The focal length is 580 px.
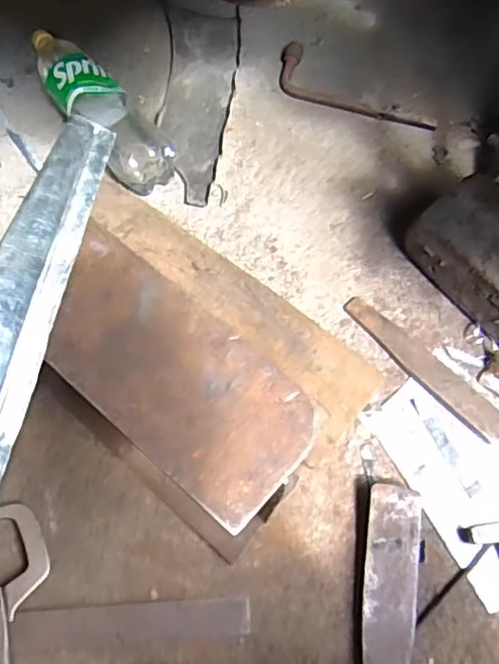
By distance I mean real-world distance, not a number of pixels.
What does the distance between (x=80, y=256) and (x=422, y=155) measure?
0.627 meters

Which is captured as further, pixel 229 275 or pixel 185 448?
pixel 229 275

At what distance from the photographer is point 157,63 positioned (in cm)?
97.5

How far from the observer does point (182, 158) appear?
0.885 m

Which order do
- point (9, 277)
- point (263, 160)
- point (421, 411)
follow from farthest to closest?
point (263, 160) > point (421, 411) > point (9, 277)

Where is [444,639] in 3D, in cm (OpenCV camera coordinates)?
(21.3, 33.7, 63.8)

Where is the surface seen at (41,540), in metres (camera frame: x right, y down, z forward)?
(-0.228, 0.229, 0.633)

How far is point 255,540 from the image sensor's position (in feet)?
2.163

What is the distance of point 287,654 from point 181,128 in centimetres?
73.9

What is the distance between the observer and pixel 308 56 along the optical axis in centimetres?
99.6

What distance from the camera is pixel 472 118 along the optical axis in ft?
3.094

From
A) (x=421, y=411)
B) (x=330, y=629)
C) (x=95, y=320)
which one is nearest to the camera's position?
(x=95, y=320)

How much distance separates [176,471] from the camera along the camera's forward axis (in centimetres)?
43.9

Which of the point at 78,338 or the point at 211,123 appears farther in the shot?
the point at 211,123

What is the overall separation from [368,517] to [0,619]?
40.1cm

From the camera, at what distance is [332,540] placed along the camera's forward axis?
0.665 metres

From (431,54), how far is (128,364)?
86.3 cm

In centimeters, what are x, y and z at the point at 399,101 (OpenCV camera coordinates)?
(25.1, -38.6, 96.1)

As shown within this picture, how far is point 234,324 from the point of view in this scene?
0.734 metres

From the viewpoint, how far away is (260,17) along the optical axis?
1036mm

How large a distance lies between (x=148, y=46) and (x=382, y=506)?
2.738 feet

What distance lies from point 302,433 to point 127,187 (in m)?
0.524

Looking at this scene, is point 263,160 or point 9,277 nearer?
point 9,277
